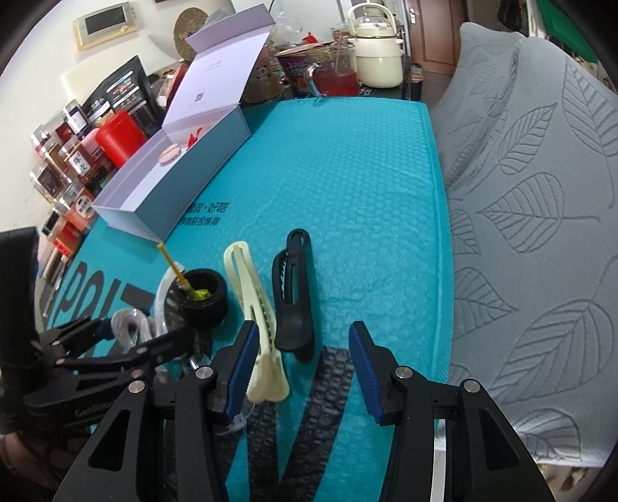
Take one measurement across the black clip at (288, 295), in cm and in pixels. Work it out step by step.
Actual size ≈ 2.3 cm
Endpoints: (273, 296), (310, 295)
Size in the image = √((310 - 273)² + (296 - 295)²) = 37 px
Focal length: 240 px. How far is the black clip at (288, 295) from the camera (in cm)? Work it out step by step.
Depth = focal length × actual size / size in the image = 240 × 2.3 / 37 = 14.9 cm
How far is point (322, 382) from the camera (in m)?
0.14
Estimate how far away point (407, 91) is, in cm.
35.9
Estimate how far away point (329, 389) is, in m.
0.13
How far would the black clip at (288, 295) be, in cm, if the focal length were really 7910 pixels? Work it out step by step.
Depth = focal length × actual size / size in the image = 7910 × 2.3 / 37 = 491.7 cm
